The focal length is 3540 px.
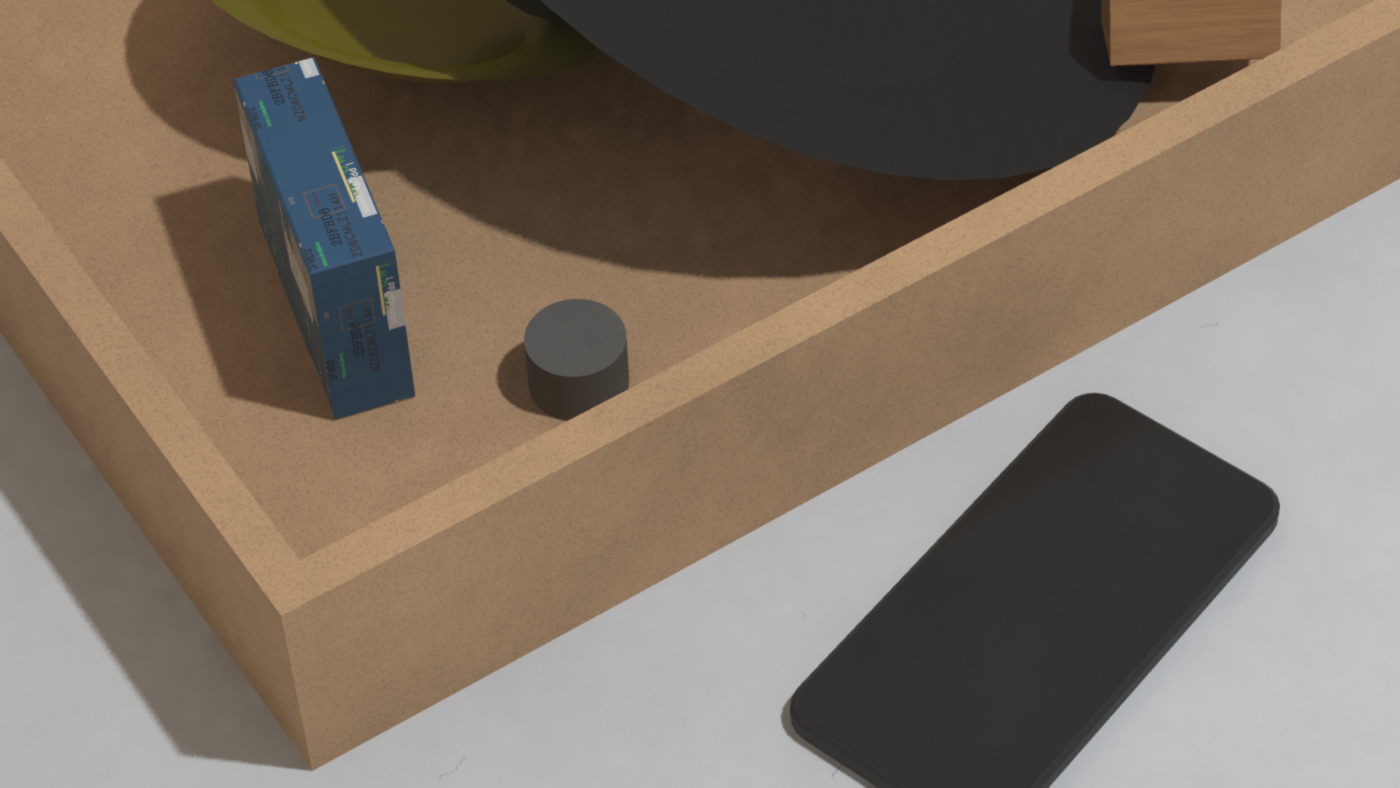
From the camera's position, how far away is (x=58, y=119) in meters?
1.17

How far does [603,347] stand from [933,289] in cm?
10.8

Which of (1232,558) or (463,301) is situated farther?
(463,301)

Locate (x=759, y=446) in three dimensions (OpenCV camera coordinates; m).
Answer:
(0.017, 0.015, 1.030)

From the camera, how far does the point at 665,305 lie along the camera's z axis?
111.2 centimetres

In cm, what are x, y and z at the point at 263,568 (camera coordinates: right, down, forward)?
(-11.8, 4.7, 96.0)

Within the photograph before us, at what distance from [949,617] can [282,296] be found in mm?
244

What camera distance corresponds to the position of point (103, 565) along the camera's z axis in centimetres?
105.6

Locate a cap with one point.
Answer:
(575, 357)

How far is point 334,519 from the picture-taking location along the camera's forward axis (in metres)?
1.06

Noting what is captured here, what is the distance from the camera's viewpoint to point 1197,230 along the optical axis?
1091 mm

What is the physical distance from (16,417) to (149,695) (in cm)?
11.7

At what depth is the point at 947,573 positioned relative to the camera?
1.04 meters

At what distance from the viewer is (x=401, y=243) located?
113.2 centimetres

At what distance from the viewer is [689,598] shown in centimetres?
104.3

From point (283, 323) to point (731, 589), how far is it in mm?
174

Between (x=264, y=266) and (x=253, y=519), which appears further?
(x=264, y=266)

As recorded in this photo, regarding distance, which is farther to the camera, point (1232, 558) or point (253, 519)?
point (1232, 558)
